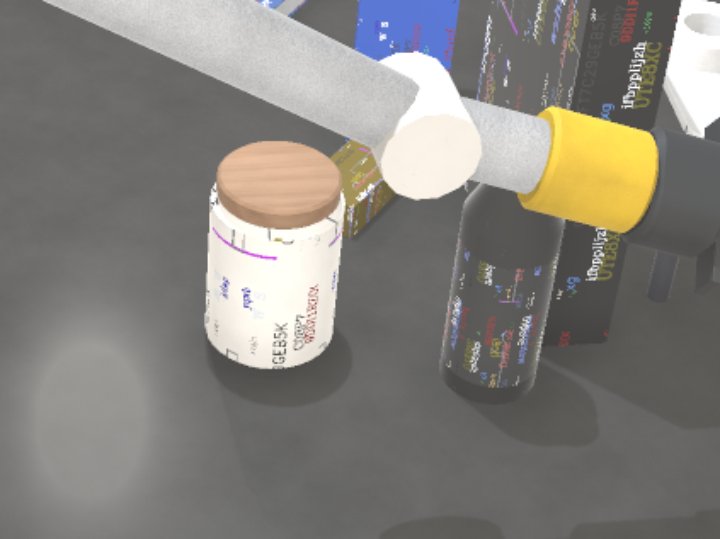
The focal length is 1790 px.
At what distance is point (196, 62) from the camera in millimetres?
868

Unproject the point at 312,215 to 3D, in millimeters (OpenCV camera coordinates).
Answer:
(-29, -34, 1111)

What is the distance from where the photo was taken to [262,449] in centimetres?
112.7

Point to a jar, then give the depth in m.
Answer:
[274, 254], 1.117 m

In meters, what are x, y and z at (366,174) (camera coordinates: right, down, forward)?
(0.005, -0.070, 1.317)

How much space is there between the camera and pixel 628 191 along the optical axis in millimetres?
974

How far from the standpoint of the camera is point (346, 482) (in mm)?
1111

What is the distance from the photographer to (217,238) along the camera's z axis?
1136 mm

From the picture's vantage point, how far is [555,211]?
98.3cm

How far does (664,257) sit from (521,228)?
0.196 metres

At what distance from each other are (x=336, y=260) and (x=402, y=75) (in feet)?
0.761

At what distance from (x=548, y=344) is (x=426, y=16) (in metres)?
0.267

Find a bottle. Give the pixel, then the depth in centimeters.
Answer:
(499, 296), 112.0 centimeters

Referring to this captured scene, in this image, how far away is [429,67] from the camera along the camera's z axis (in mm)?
970

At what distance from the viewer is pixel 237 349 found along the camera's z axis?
1173 mm

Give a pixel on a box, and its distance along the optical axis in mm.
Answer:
[577,39], 1079 mm
